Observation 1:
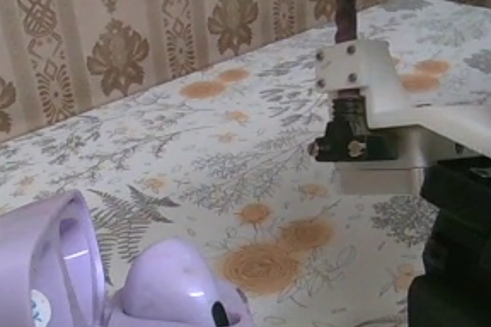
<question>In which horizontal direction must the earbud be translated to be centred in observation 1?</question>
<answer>right</answer>
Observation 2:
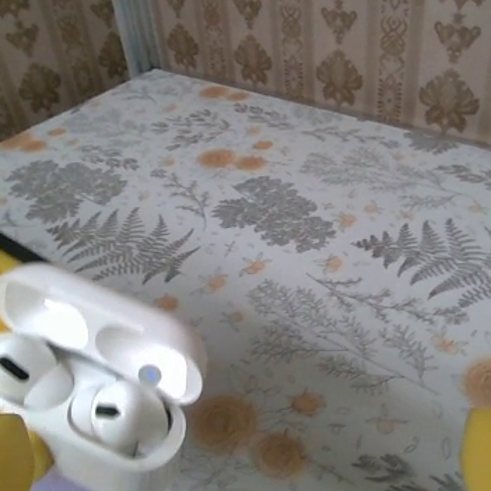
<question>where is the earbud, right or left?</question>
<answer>left</answer>
